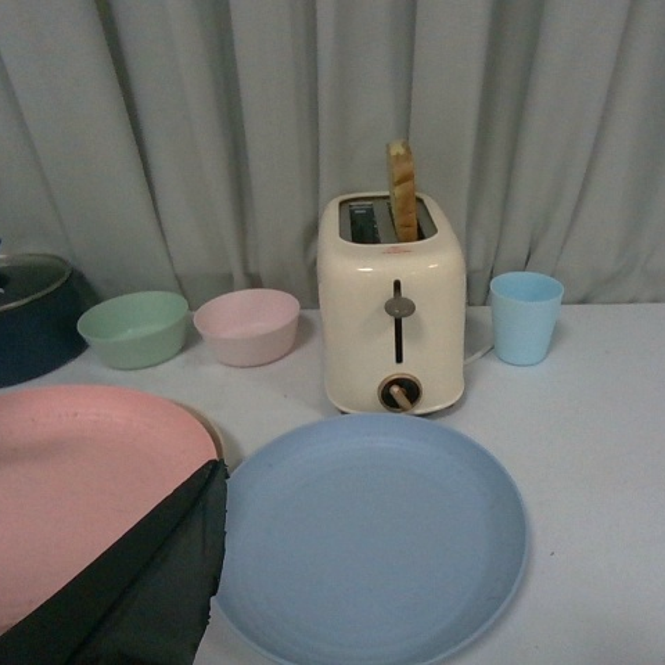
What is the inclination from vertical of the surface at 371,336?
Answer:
1 degree
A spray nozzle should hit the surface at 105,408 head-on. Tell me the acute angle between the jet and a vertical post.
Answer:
43 degrees
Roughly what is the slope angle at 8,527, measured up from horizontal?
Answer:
2 degrees
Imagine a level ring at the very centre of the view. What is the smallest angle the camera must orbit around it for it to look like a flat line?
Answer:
29 degrees
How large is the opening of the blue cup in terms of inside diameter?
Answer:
6.8 cm
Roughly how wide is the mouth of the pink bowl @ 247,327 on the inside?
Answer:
10.7 cm
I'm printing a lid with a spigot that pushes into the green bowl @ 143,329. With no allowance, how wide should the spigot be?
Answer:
10.7 cm
